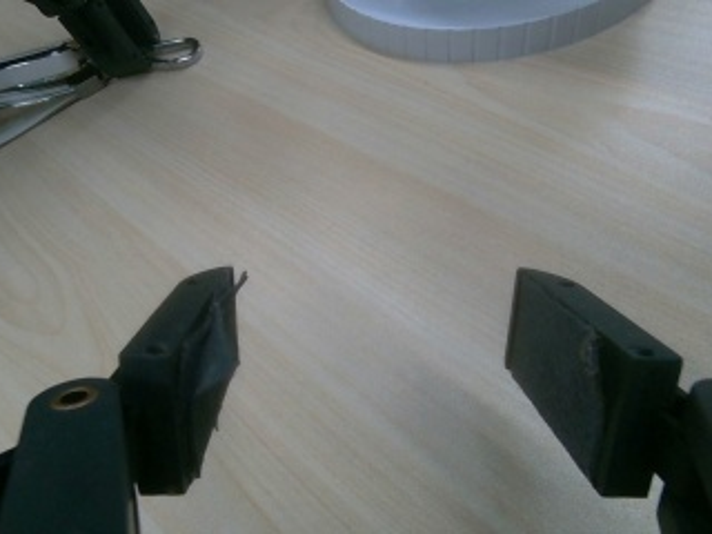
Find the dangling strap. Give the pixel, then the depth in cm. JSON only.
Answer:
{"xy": [3, 119], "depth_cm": 25.3}

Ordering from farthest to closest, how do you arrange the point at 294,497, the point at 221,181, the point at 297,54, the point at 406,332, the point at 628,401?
the point at 297,54 → the point at 221,181 → the point at 406,332 → the point at 294,497 → the point at 628,401

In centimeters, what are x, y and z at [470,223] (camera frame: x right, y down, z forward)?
(3.9, -1.5, 17.0)

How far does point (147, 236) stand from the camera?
0.192 meters

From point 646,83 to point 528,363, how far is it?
15.3cm

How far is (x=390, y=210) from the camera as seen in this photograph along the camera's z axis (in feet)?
0.587

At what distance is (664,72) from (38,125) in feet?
0.962

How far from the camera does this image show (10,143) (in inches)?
9.60

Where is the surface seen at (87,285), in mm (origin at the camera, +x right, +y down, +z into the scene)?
(-105, 7, 183)

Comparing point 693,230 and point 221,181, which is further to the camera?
point 221,181

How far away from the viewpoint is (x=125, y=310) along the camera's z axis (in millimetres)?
174

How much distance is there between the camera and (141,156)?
0.219 m

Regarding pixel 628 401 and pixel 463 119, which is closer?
pixel 628 401

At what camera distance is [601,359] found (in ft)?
0.246

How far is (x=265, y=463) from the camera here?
13.8 cm

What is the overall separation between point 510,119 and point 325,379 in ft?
0.407

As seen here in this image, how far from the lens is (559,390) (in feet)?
0.279

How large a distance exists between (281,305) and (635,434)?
0.375 ft
